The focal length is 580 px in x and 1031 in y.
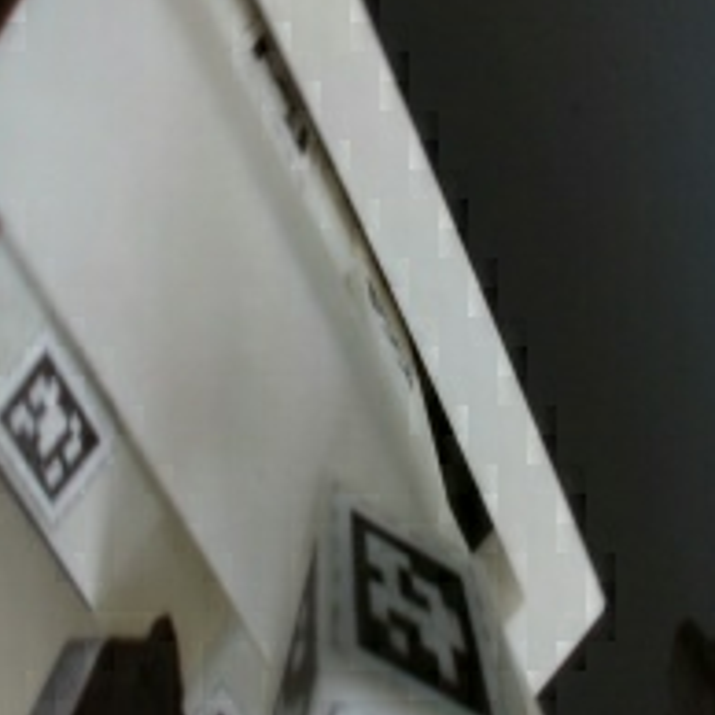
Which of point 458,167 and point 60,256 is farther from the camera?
point 458,167

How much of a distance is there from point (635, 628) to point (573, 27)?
0.438 ft

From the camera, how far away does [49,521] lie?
0.560ft

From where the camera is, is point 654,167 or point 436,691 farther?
point 654,167

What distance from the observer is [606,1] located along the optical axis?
18.2 cm

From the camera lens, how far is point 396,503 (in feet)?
0.317

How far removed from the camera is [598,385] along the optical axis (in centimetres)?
20.5

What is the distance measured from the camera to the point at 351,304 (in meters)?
0.107

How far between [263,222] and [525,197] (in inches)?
5.00

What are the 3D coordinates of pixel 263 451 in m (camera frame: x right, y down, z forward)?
(-0.015, 0.008, 0.094)

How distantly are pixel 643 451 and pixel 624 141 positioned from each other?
66 millimetres

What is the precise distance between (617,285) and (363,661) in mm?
161

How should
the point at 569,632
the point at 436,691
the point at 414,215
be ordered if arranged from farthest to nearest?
the point at 569,632, the point at 414,215, the point at 436,691

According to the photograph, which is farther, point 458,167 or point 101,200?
point 458,167

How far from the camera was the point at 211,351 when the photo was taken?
3.55 inches

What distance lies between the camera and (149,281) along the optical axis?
87 millimetres

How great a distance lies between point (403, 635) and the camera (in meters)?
0.077

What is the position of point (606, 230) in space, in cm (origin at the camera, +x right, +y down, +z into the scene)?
(8.5, -2.4, 19.5)

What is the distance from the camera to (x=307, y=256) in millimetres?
92

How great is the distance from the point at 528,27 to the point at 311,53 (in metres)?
0.074

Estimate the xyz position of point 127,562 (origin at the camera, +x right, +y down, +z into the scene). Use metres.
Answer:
(-0.067, 0.034, 0.173)

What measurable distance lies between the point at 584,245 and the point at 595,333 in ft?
0.062

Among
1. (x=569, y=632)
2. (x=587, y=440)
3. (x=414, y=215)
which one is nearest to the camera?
(x=414, y=215)
